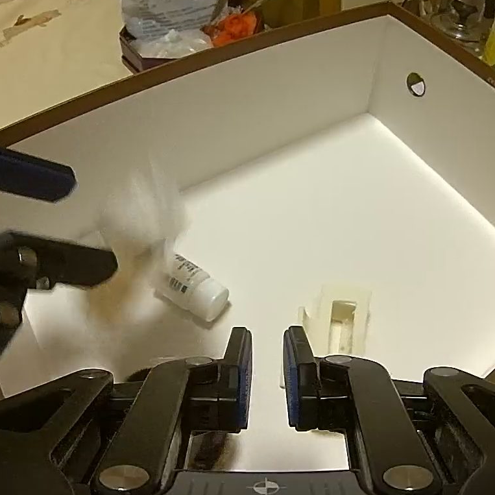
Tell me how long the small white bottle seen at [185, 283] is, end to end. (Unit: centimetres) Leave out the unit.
4.4
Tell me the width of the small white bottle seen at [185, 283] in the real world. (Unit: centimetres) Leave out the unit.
2.8
